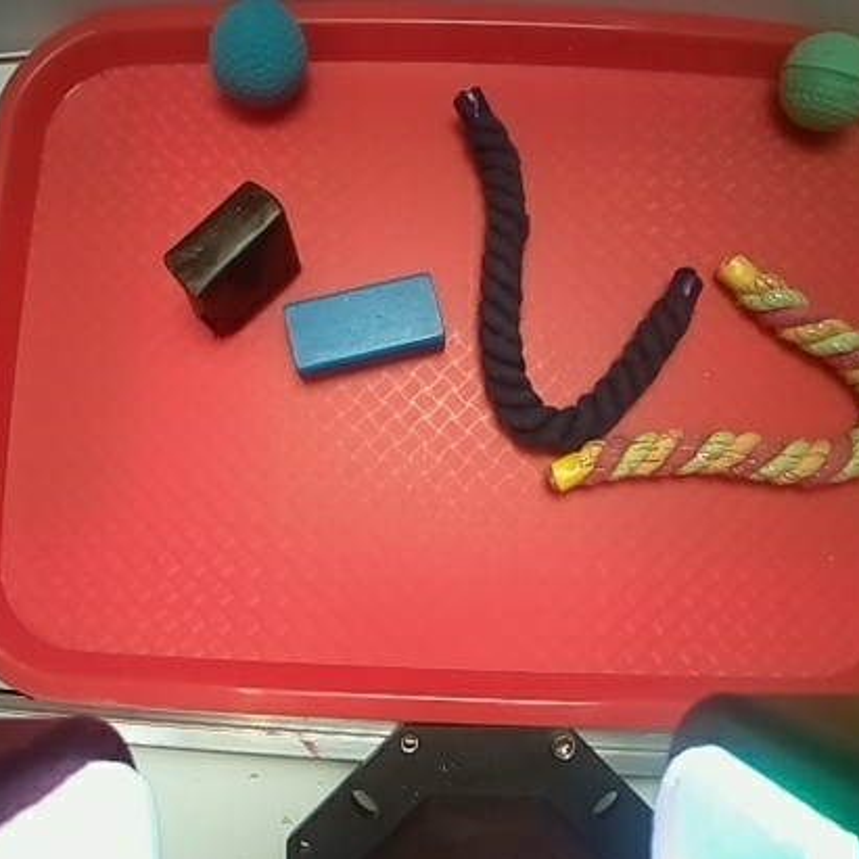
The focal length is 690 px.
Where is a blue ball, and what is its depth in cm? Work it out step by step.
Position in the image: (256, 51)
Endpoints: (210, 54), (308, 54)
Apparent size = 308 - 210 = 98 px
Actual size ~ 4.2 cm
Distance from the camera = focal length * actual size / apparent size = 690 * 4.2 / 98 = 29.6 cm
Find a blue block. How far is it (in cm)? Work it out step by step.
Position in the image: (366, 322)
Endpoints: (291, 343), (440, 309)
Apparent size = sqrt((440 - 291)**2 + (343 - 309)**2) = 153 px
Actual size ~ 6.3 cm
Distance from the camera = focal length * actual size / apparent size = 690 * 6.3 / 153 = 28.4 cm
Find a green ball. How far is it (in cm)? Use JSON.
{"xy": [830, 80], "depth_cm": 26.8}
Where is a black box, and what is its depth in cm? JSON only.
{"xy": [233, 256], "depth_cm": 26.0}
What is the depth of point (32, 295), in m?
0.302
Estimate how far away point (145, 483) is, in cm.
29.2
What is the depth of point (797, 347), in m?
0.284
